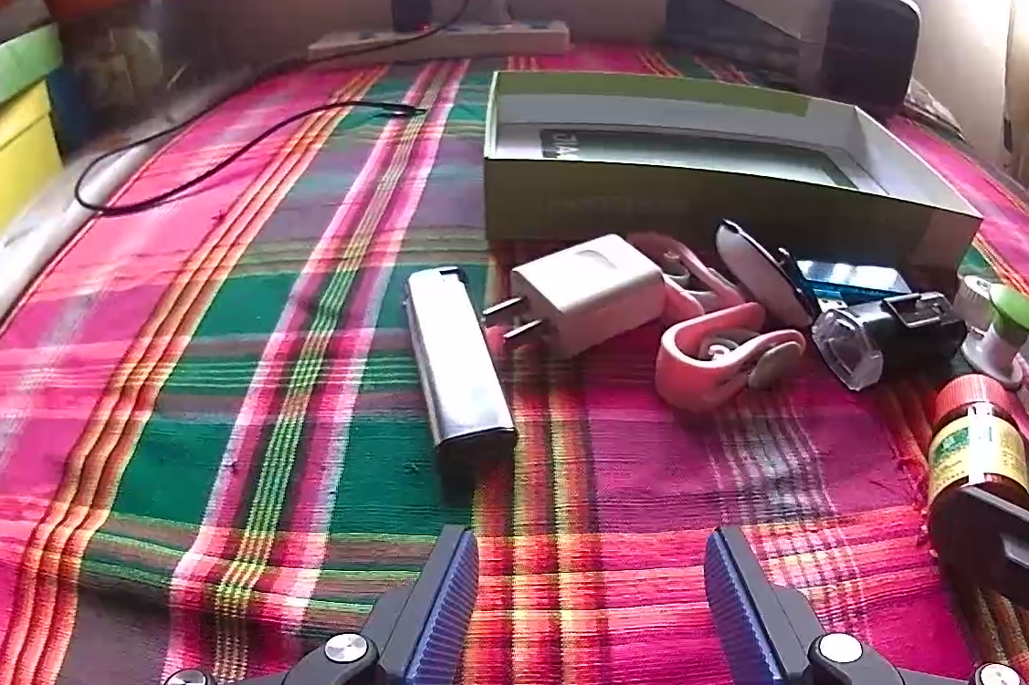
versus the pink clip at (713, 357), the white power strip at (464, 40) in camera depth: farther
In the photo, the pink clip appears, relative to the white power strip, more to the right.
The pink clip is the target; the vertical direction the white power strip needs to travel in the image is down.
